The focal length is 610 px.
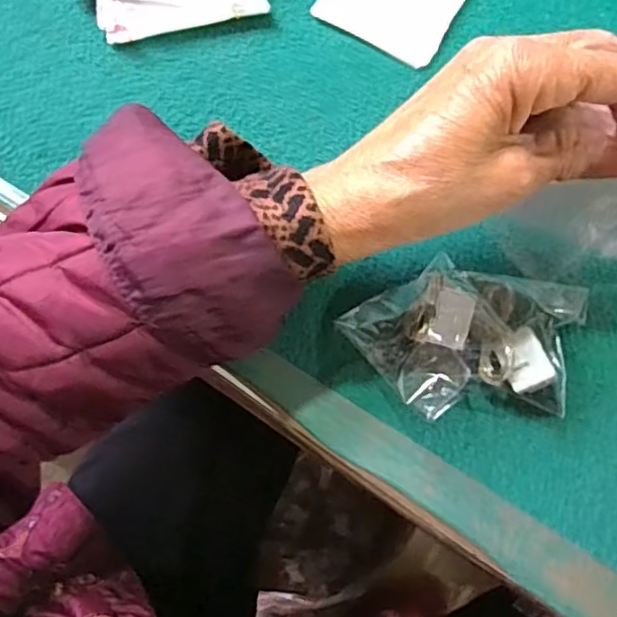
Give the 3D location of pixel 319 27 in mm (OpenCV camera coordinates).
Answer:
(6, -163, 352)

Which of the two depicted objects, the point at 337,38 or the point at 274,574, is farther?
the point at 274,574

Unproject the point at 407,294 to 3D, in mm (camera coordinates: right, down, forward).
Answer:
(48, -7, 305)

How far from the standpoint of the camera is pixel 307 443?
29.3cm

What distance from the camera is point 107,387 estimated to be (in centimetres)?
24.8

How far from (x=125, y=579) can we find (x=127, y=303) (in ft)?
0.544

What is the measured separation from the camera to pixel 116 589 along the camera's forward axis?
0.989 feet

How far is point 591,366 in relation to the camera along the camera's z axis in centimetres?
31.1

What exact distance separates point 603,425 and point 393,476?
10.3 centimetres

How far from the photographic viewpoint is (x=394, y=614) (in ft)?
2.350

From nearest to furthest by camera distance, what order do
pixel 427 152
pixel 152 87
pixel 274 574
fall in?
pixel 427 152 → pixel 152 87 → pixel 274 574

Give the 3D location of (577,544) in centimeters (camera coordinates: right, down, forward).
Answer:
(11.8, 10.4, 28.6)

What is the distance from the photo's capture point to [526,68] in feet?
0.714

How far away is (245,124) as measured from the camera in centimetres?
33.2

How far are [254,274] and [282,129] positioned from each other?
0.419ft

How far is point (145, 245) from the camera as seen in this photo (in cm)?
22.7

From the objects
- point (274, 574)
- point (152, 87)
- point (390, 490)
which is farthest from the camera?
point (274, 574)

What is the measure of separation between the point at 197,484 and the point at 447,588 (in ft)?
1.416

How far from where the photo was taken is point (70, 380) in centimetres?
24.0

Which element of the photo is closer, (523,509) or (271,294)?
(271,294)

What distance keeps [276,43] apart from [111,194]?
16.8 centimetres

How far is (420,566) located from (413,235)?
1.943 feet

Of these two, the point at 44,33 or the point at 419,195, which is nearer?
the point at 419,195
